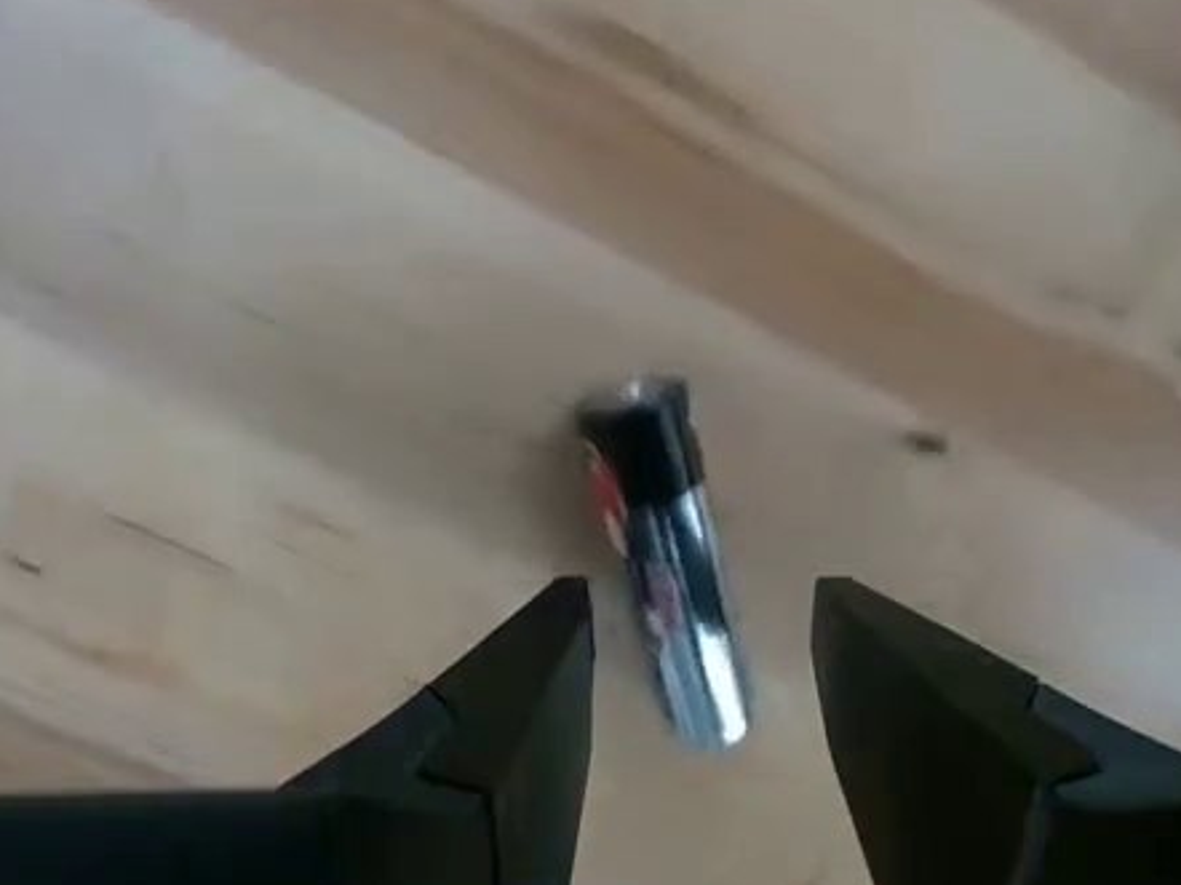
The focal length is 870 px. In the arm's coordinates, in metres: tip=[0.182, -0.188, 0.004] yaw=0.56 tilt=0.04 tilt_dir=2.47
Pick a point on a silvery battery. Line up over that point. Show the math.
Silvery battery: pixel (631, 418)
Going straight down, the gripper lands at: (714, 583)
Error right in the picture ≈ -0.010 m
Error up in the picture ≈ 0.023 m
Picture right, in the arm's axes = (cos(yaw), sin(yaw)) = (cos(0.56), sin(0.56)) = (0.847, 0.531)
Picture up, in the arm's axes = (-sin(yaw), cos(yaw)) = (-0.531, 0.847)
Move = error right × picture right + error up × picture up = -0.010 × (0.847, 0.531) + 0.023 × (-0.531, 0.847) = (-0.021, 0.014) m
New position = tip + move = (0.182, -0.188) + (-0.021, 0.014) = (0.161, -0.174) m
Distance to move = √((-0.021)² + 0.014²) = 0.025 m
Lined up to begin with (within 0.02 m)? 0.025 ≥ 0.02, so no
